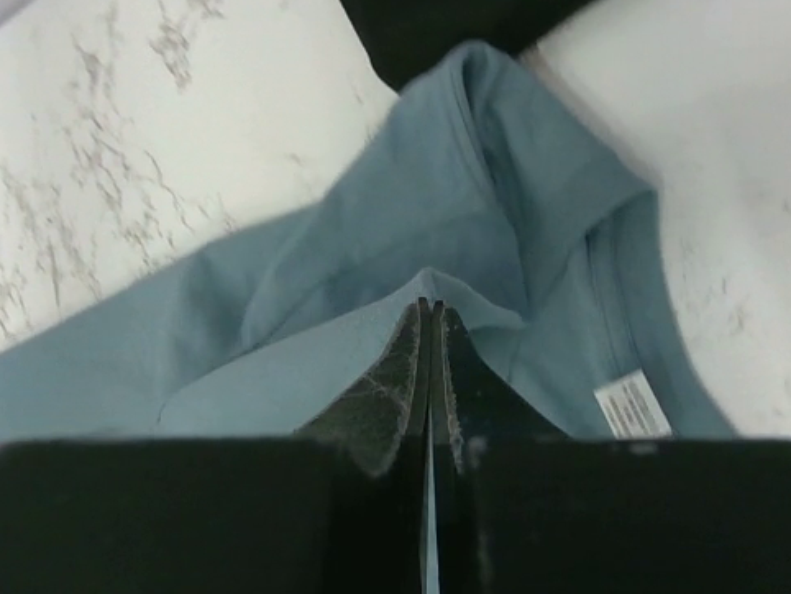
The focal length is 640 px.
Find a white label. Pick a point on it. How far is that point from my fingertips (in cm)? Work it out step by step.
Where the fingertips would meet: at (431, 322), depth: about 14.9 cm
White label: at (630, 407), depth: about 24.2 cm
Forward = object depth - fingertip depth = 24.2 - 14.9 = 9.3 cm
Right of the fingertips: about 7.4 cm
Down from the fingertips: about 4.6 cm
Distance = sqrt(forward^2 + right^2 + down^2) = sqrt(9.3^2 + 7.4^2 + 4.6^2) = 12.7 cm
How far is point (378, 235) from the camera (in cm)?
30.6
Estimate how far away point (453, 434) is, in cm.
7.8
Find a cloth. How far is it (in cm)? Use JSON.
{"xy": [484, 205], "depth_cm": 27.5}
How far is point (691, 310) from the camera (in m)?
0.253
